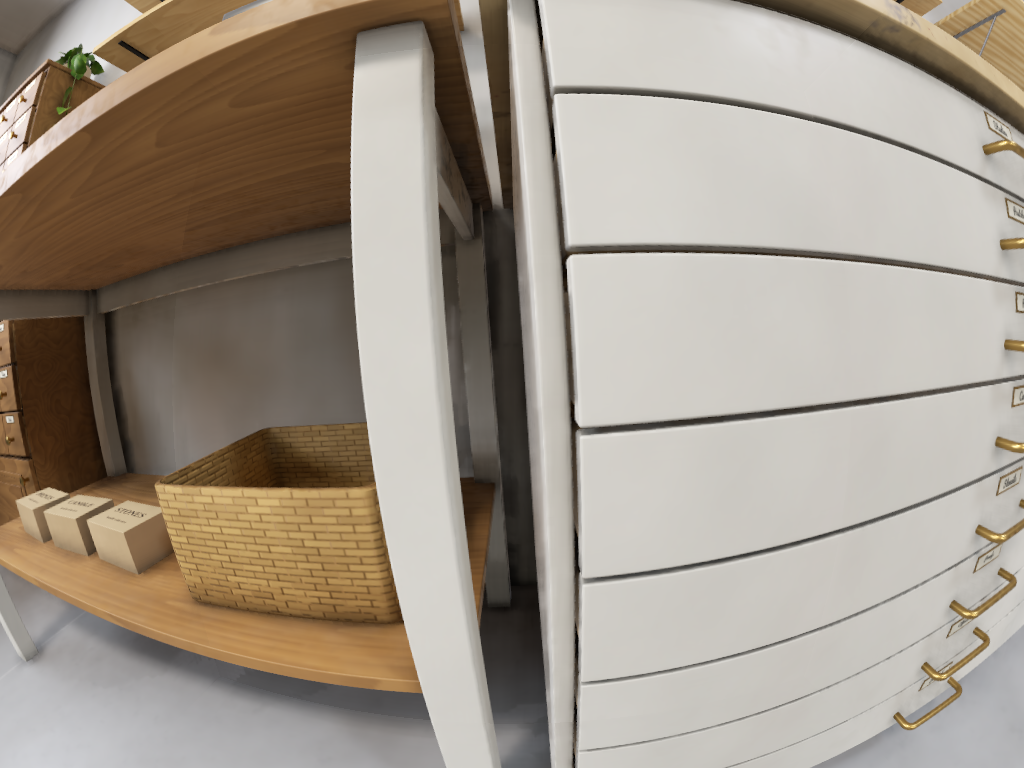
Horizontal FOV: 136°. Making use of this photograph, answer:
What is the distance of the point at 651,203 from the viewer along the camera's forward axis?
0.652ft

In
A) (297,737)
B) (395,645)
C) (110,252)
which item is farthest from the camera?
(110,252)

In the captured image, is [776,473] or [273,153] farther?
[273,153]

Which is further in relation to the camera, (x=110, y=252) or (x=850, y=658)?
(x=110, y=252)

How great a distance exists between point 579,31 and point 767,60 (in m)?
0.121

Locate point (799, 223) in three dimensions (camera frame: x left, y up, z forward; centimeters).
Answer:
(-16.4, 9.2, 19.8)

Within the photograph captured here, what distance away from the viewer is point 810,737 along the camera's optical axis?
10.36 inches

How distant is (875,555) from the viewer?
228 mm

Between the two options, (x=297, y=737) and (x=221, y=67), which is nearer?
(x=221, y=67)

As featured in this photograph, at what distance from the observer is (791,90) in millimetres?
185

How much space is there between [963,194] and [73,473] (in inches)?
67.26

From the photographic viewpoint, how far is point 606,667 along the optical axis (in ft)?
0.782

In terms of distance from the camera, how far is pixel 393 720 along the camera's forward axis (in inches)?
20.94

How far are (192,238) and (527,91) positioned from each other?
764 mm

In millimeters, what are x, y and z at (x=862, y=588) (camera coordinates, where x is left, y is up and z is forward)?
(-274, -160, 232)

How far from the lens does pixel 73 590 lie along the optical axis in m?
0.337

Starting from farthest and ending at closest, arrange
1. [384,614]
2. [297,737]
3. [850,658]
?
[297,737], [384,614], [850,658]

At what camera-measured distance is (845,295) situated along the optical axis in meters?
0.203

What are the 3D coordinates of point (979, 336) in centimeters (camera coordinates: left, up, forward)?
(-38.4, 3.9, 20.3)

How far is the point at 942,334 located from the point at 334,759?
2.841ft

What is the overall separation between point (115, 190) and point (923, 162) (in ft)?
2.710

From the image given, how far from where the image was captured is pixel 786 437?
21.5 cm

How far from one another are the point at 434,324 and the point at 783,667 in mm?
369
